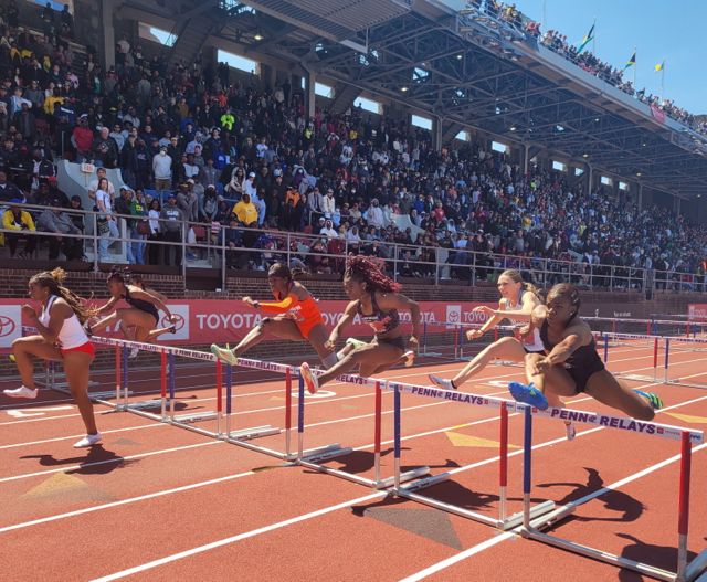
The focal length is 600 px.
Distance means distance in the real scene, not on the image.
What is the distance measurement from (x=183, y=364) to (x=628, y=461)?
10.5 meters

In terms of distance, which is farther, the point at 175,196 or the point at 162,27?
the point at 162,27

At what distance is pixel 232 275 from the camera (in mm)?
15523

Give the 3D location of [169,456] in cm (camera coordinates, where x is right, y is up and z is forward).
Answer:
(-218, -196, 714)

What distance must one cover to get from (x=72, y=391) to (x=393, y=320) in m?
3.94

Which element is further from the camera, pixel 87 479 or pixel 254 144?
pixel 254 144

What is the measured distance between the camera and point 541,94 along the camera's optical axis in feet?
111

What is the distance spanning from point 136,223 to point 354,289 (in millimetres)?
9586

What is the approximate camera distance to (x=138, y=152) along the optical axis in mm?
16141

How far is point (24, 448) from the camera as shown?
7.36 m

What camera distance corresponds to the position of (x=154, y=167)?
53.4ft

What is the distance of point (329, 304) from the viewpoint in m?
17.2

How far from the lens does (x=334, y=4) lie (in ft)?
71.8

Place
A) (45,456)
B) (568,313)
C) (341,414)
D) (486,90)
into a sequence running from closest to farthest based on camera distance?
1. (568,313)
2. (45,456)
3. (341,414)
4. (486,90)

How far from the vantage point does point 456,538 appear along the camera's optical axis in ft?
16.2

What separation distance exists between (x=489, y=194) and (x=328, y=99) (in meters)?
9.81

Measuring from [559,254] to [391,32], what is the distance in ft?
46.9

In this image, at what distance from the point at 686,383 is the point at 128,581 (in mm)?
13438

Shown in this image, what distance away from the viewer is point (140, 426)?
8.57 m

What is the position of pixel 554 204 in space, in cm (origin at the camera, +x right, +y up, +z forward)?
(1279, 550, 3847)

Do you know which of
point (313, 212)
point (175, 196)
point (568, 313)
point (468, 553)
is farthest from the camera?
point (313, 212)

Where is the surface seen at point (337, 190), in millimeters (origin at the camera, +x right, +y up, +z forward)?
(-588, 3691, 22141)

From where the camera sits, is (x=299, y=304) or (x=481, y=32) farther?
(x=481, y=32)
